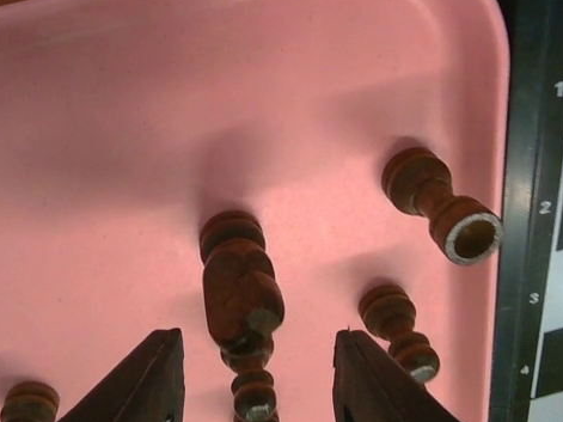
Input: Aligning with the pink tray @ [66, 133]. Lateral correction? Vertical correction? Give it in millimeters. Leave out the unit. Count right and up as positive.
Output: [-44, +39]
Input: remaining fingertip advance to the pink tray? Give it in millimeters. Leave out the unit.
Output: 28
